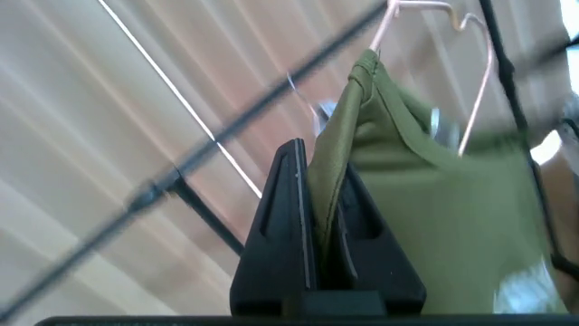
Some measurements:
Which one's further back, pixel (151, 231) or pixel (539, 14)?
pixel (539, 14)
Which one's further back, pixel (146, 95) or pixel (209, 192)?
pixel (209, 192)
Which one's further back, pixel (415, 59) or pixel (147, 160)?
pixel (415, 59)
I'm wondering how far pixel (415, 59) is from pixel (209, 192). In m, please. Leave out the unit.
0.645
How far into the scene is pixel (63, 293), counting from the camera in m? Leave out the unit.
0.624
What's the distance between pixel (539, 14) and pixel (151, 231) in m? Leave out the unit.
1.330
